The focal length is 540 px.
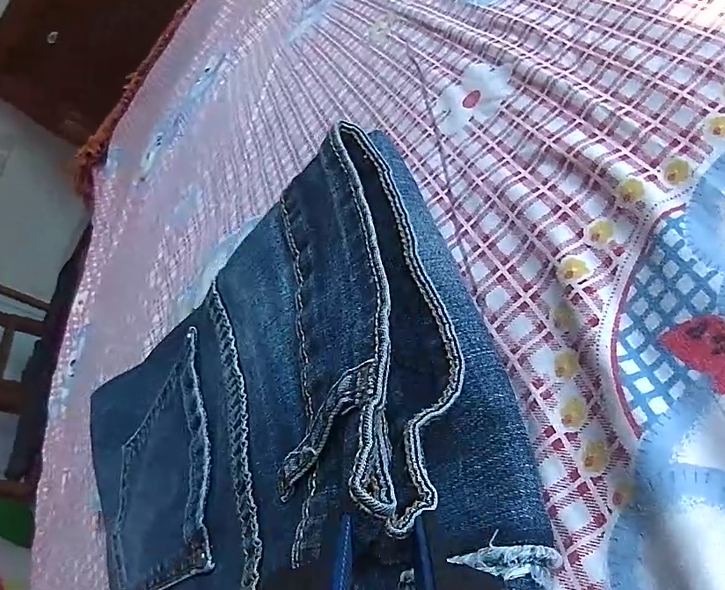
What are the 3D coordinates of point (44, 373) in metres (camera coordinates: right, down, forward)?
(-0.799, 0.163, 1.184)

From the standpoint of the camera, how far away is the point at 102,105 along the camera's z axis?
159.5 cm

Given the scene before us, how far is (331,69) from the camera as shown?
0.42 meters

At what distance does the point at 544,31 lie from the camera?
230 millimetres

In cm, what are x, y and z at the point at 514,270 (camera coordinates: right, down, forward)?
(5.2, -0.9, 18.2)

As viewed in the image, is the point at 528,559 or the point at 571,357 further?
the point at 571,357

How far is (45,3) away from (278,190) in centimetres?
167.9

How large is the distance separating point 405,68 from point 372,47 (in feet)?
0.25

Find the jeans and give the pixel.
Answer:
[347,371]

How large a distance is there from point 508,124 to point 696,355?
5.39 inches

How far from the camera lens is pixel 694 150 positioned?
14.4 cm

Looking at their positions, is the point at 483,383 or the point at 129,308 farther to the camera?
the point at 129,308

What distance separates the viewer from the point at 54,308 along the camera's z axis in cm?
141.9

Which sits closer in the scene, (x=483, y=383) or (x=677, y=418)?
(x=677, y=418)

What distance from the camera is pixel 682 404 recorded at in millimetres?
118

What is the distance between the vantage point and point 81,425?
574 millimetres

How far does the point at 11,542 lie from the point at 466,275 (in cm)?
168.4

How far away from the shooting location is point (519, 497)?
0.13m
